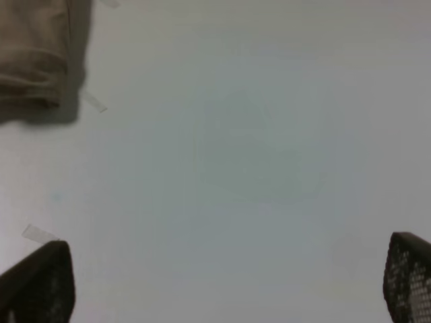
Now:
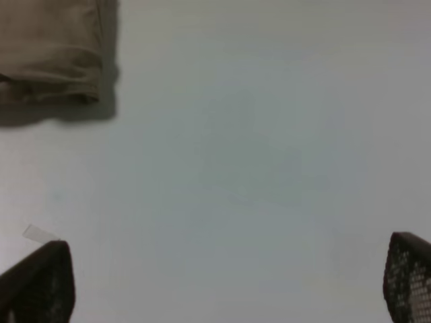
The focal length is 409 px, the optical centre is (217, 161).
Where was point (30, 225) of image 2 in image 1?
[30, 225]
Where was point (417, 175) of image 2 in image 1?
[417, 176]
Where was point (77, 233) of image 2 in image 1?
[77, 233]
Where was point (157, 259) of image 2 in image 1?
[157, 259]
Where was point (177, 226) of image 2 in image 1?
[177, 226]
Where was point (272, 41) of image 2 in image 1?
[272, 41]
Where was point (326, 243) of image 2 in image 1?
[326, 243]
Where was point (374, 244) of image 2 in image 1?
[375, 245]
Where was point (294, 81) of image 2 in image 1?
[295, 81]
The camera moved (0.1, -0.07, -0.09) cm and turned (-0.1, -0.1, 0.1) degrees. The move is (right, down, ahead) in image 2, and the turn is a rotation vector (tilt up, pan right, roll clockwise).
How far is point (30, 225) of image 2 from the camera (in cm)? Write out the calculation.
Same point in image 1: (30, 225)
Lens distortion: small
Without the rotation = (30, 225) rotated by (0.1, 0.1, -0.1) degrees = (31, 225)
Parallax in x = 31 - 30 = 1 px, too small to triangulate
Estimated depth ~ 34.3 cm
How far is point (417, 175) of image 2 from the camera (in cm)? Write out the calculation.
Same point in image 1: (417, 176)
Lens distortion: small
Without the rotation = (417, 176) rotated by (0.1, 0.1, -0.1) degrees = (418, 175)
Parallax in x = 418 - 417 = 1 px, too small to triangulate
Estimated depth ~ 40.8 cm
